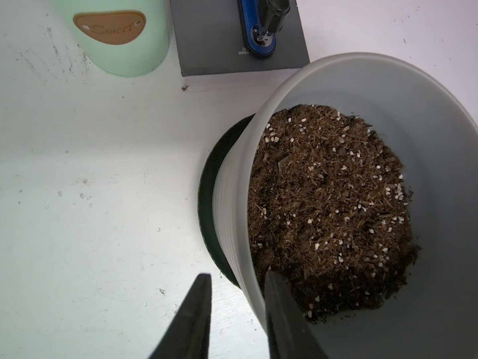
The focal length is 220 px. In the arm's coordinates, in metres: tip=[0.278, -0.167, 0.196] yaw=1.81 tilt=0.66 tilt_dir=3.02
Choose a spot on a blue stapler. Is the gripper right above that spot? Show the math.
Blue stapler: pixel (261, 8)
Where the gripper would land: (200, 225)
Offset right in the image ≈ 0.053 m
Offset up in the image ≈ 0.219 m
Image right, in the arm's axes = (cos(yaw), sin(yaw)) = (cos(1.81), sin(1.81)) = (-0.237, 0.972)
Image up, in the arm's axes = (-sin(yaw), cos(yaw)) = (-0.972, -0.237)
Move = offset right × image right + offset up × image up = 0.053 × (-0.237, 0.972) + 0.219 × (-0.972, -0.237) = (-0.225, 0.000) m
Goal = tip + move = (0.278, -0.167) + (-0.225, 0.000) = (0.053, -0.167) m
Length of the move = √((-0.225)² + 0.000²) = 0.225 m
Lined up (within 0.02 m)? 0.225 ≥ 0.02, so no
